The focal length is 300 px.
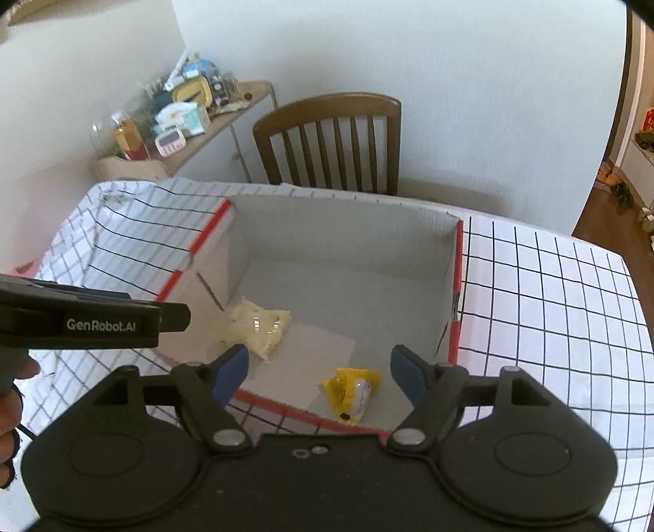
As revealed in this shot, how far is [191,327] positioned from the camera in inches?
12.94

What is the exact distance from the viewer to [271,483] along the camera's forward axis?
0.044 metres

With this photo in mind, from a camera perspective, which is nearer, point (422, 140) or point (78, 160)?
point (78, 160)

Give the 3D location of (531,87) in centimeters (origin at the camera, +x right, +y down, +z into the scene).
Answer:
(67.8, -61.6, 65.4)

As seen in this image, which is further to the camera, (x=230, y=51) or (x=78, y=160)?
(x=230, y=51)

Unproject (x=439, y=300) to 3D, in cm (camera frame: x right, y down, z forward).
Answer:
(14.3, 2.5, 34.9)

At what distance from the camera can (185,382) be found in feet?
0.260

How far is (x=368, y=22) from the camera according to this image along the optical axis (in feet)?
2.285

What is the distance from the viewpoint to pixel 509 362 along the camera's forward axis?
0.284 meters

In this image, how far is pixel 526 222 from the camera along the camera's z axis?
1.059m

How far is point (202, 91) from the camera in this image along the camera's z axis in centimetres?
84.8

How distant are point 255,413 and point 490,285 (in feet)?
1.056

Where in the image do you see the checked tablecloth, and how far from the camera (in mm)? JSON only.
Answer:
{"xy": [552, 295], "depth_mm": 322}

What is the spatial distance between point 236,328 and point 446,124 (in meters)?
0.977

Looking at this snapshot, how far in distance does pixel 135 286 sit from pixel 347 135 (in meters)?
0.766

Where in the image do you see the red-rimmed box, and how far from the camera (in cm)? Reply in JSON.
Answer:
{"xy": [351, 228], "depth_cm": 34.5}

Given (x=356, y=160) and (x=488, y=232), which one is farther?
(x=356, y=160)

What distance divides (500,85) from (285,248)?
0.904 m

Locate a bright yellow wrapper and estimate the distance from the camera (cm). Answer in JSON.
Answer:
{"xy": [351, 392], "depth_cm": 26.0}

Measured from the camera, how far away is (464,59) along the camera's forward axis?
0.688 meters
